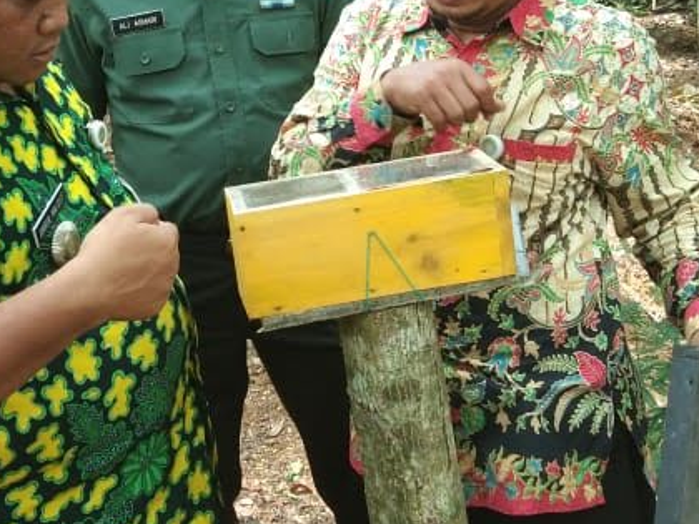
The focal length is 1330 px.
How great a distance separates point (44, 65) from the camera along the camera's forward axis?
157 centimetres

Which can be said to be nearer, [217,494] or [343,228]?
[343,228]

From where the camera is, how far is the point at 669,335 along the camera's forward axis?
132 inches

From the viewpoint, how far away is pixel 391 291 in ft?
5.50

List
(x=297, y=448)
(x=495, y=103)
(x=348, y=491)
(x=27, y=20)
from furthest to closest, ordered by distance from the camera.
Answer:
1. (x=297, y=448)
2. (x=348, y=491)
3. (x=495, y=103)
4. (x=27, y=20)

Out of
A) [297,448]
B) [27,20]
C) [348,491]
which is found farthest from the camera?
[297,448]

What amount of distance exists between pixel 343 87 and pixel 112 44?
74 cm

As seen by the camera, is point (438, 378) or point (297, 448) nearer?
point (438, 378)

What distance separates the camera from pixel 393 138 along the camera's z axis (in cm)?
197

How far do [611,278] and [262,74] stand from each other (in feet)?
2.82

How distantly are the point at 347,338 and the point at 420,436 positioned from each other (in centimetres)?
16

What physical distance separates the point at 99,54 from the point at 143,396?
1.13m

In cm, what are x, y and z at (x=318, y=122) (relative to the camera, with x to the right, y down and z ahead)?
(-5, -21, 196)

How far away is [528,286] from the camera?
1.95 meters

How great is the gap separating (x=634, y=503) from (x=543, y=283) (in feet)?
1.32

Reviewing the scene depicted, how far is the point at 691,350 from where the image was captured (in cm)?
190

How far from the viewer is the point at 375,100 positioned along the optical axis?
1916mm

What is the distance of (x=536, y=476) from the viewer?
1.96 meters

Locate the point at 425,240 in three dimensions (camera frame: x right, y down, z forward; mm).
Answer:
(92, -27, 1651)

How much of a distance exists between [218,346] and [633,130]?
0.99 m

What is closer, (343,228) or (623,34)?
(343,228)

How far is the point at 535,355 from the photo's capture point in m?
1.96

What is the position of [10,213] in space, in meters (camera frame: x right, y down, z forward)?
(-0.40, -0.06, 1.53)
